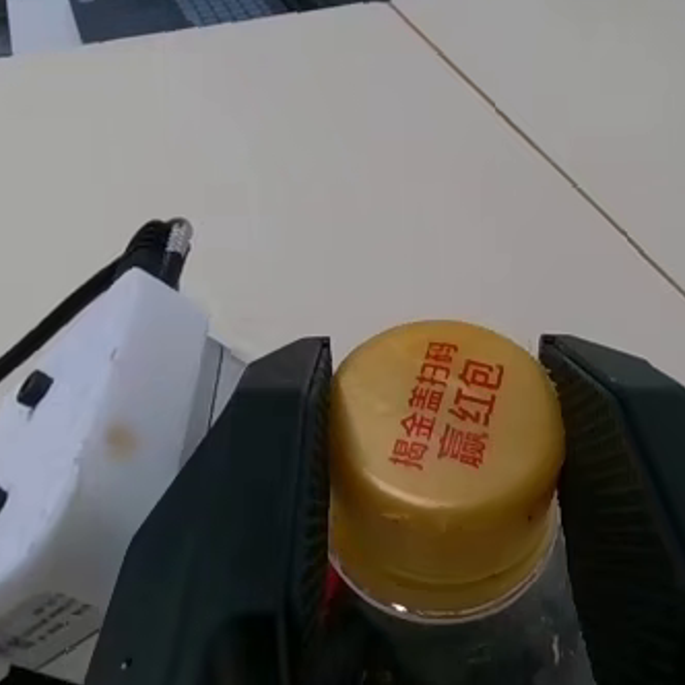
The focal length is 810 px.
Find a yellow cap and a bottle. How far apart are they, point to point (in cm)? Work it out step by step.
Yellow cap: pixel (448, 434), depth ≈ 8.5 cm
Bottle: pixel (452, 593), depth ≈ 8.6 cm
Gap across the image ≈ 1.7 cm
Depth gap = 8.6 - 8.5 = 0.1 cm
Distance = sqrt(gap across the image^2 + depth gap^2) = sqrt(1.7^2 + 0.1^2) = 1.7 cm
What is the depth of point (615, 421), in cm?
7.6
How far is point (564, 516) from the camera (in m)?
0.09
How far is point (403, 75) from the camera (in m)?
0.53
